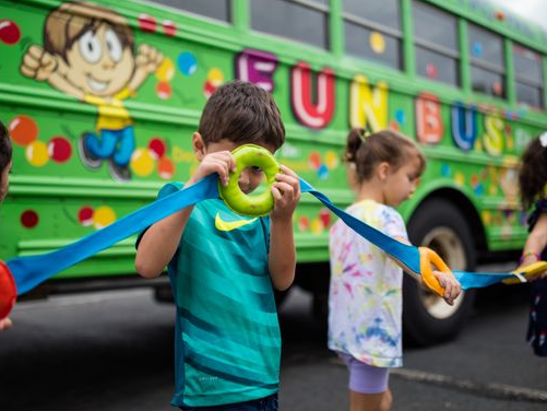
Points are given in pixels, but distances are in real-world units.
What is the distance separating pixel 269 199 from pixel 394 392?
7.05 ft

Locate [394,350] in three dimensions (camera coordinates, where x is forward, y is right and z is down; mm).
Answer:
(1913, 407, 486)

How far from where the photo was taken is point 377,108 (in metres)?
3.70

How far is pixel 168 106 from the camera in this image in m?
2.65

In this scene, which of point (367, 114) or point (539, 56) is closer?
point (367, 114)

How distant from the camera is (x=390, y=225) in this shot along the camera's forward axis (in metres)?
1.93

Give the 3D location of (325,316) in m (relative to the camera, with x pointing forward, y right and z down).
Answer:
(4.57, 0.42, 0.89)

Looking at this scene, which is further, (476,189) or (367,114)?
(476,189)

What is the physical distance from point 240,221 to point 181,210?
225mm

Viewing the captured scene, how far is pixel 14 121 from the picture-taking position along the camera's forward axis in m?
2.19

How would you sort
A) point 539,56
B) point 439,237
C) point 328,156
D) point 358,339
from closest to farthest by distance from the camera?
point 358,339 → point 328,156 → point 439,237 → point 539,56

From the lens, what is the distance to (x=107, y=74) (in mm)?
2439

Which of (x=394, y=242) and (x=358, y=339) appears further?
(x=358, y=339)

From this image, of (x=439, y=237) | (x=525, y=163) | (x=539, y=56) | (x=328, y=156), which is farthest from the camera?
(x=539, y=56)

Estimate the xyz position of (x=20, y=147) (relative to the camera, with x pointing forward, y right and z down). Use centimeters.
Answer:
(219, -99, -23)

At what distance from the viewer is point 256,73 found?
3.03m

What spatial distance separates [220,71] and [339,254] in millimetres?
1254

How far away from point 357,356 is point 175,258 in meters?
0.85

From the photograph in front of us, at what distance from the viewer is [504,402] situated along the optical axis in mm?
2777

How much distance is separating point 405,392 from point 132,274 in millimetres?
1524

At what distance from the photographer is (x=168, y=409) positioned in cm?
271

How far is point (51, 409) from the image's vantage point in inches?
107

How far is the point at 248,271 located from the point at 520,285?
20.8ft
